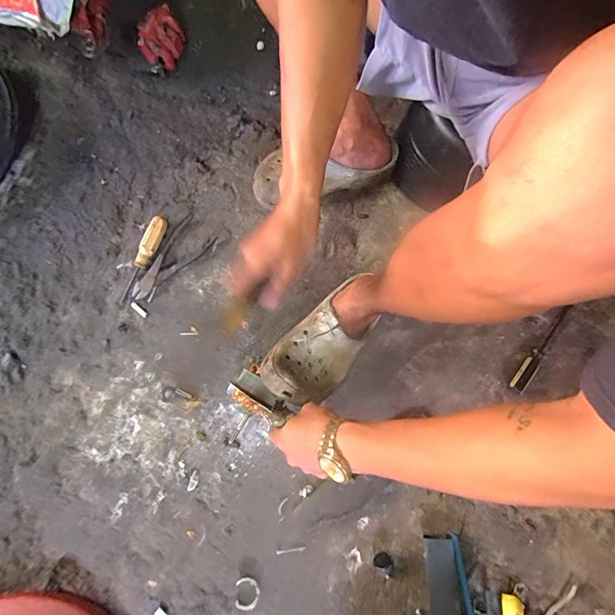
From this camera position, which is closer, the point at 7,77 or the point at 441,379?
the point at 441,379

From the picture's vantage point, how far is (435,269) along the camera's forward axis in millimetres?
263

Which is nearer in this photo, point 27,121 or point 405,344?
point 405,344

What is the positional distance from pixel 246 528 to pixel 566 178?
564mm

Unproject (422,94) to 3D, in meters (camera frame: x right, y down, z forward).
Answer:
(0.163, -0.300, 0.505)

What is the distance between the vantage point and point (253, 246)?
0.399 metres

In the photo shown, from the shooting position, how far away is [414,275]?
30.5cm

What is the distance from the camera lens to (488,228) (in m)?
0.175

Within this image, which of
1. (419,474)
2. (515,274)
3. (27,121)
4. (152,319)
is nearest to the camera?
(515,274)

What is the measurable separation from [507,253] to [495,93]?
307mm

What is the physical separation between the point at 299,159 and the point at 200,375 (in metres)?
0.374

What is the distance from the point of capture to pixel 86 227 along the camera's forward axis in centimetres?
65.9

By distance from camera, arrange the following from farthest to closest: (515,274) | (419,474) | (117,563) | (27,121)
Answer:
(27,121) → (117,563) → (419,474) → (515,274)

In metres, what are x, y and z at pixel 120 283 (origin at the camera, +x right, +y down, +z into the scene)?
(-0.323, -0.041, 0.620)

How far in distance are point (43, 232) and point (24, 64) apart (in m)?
0.362

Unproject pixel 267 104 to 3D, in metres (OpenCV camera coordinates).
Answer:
(-0.083, -0.413, 0.732)

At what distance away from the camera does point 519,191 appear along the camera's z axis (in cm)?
15.7

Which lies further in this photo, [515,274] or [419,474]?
[419,474]

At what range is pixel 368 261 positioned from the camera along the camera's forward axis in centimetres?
66.0

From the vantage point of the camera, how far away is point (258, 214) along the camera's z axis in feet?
2.200

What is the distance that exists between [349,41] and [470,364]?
1.654 ft

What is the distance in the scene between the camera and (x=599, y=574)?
51.7cm

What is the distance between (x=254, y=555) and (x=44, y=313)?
20.15 inches
